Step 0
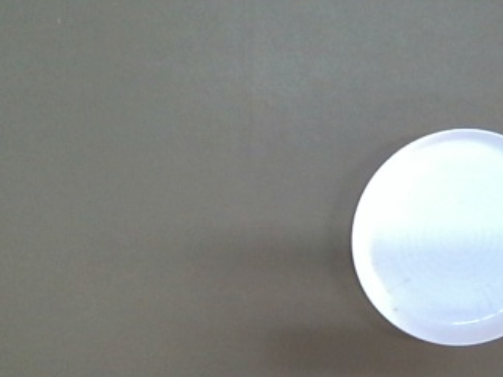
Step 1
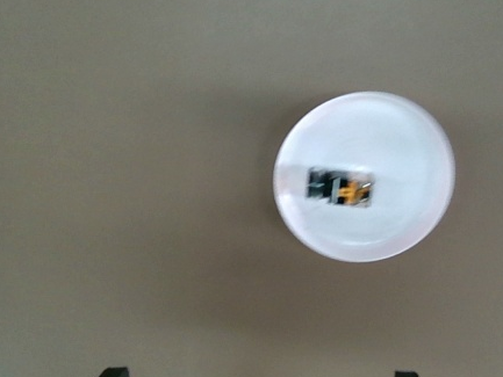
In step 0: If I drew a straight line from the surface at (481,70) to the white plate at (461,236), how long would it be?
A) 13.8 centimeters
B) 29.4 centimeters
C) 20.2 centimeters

A

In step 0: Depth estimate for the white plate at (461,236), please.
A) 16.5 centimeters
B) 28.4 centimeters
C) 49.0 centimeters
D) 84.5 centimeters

C

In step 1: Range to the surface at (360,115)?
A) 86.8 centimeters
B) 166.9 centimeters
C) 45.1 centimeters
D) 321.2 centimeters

C

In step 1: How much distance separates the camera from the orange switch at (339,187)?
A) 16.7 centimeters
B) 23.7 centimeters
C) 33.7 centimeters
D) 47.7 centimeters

D

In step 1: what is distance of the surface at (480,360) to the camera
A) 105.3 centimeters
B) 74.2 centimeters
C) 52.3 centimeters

C

